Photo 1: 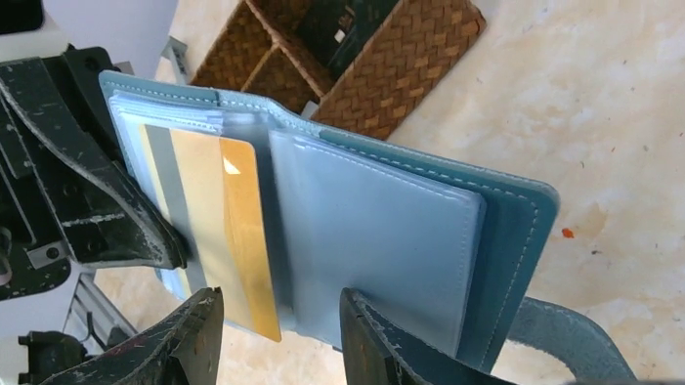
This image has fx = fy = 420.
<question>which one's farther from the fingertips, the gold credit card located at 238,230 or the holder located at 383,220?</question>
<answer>holder</answer>
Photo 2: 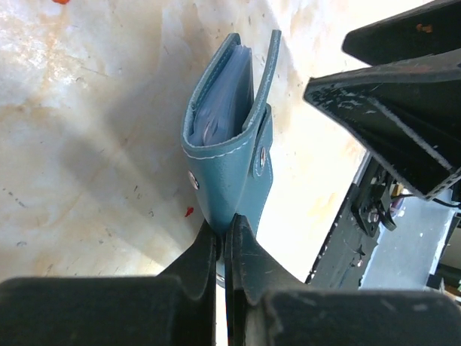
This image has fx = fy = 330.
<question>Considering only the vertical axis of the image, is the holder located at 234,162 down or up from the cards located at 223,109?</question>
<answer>down</answer>
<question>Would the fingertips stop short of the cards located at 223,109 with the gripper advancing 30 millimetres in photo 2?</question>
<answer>no</answer>
